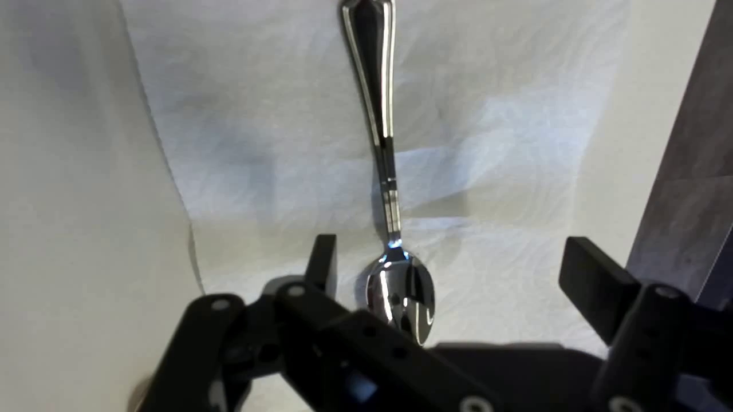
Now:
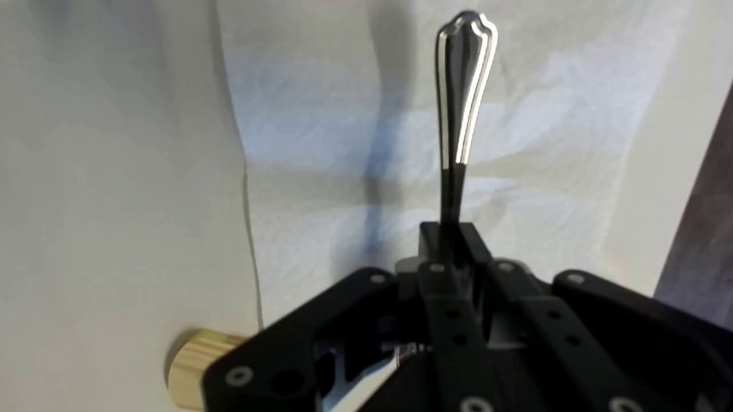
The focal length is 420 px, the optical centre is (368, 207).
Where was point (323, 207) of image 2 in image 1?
[277, 260]
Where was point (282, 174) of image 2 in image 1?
[230, 232]
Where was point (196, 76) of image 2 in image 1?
[129, 146]
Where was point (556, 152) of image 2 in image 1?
[505, 188]
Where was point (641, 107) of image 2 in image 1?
[583, 139]
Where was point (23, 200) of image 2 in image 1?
out of view
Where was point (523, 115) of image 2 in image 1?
[468, 157]
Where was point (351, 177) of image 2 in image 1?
[302, 228]
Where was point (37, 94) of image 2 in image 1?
out of view
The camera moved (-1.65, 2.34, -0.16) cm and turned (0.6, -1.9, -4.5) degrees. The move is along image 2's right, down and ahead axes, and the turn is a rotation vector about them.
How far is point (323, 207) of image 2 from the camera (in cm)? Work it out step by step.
In image 1: (277, 260)
Lens distortion: small
Without the rotation = (277, 260) rotated by (-0.6, 1.9, 4.5) degrees = (287, 257)
Parallax in y = 257 − 207 = 50 px
Pixels from centre = 257 − 207 = 50 px
Depth = (focal length × move down − pixels from centre × move ahead) / parallax = (420 × 2.34 − 50 × (-0.16)) / 50 = (982.8 − (-8)) / 50 = 990.8 / 50 = 19.8 cm
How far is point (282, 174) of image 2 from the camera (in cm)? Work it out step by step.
In image 1: (230, 232)
Lens distortion: small
Without the rotation = (230, 232) rotated by (-0.6, 1.9, 4.5) degrees = (244, 226)
Parallax in y = 226 − 174 = 52 px
Pixels from centre = 226 − 207 = 19 px
Depth = (focal length × move down − pixels from centre × move ahead) / parallax = (420 × 2.34 − 19 × (-0.16)) / 52 = (982.8 − (-3.04)) / 52 = 985.84 / 52 = 19.0 cm
